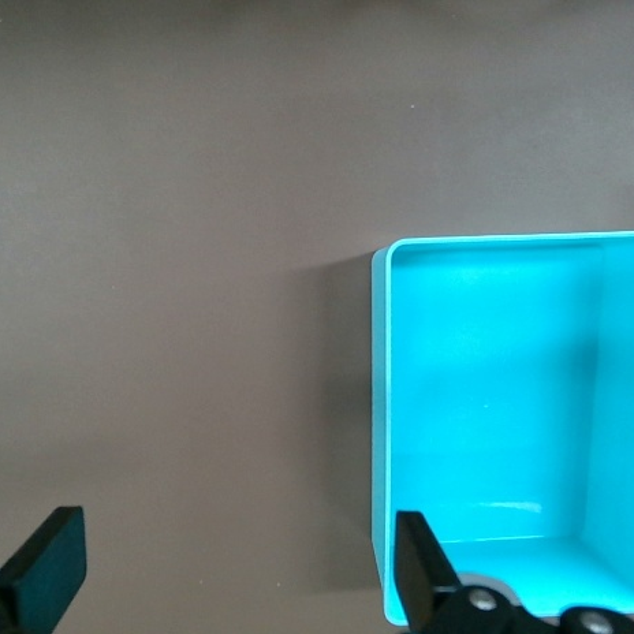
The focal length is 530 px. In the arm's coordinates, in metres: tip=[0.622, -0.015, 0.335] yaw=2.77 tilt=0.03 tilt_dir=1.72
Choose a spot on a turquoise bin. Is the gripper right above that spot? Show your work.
Turquoise bin: pixel (384, 410)
Spot straight below the gripper: (259, 343)
Offset right in the image ~ 0.102 m
Offset up in the image ~ -0.045 m
Image right, in the arm's axes = (cos(yaw), sin(yaw)) = (cos(2.77), sin(2.77)) = (-0.932, 0.363)
Image up, in the arm's axes = (-sin(yaw), cos(yaw)) = (-0.363, -0.932)
Move = offset right * image right + offset up * image up = 0.102 * (-0.932, 0.363) + (-0.045) * (-0.363, -0.932) = (-0.079, 0.079) m
Goal = tip + move = (0.622, -0.015) + (-0.079, 0.079) = (0.543, 0.064) m
Length of the move = sqrt((-0.079)**2 + 0.079**2) = 0.112 m
Lined up (within 0.02 m)? 0.112 >= 0.02, so no
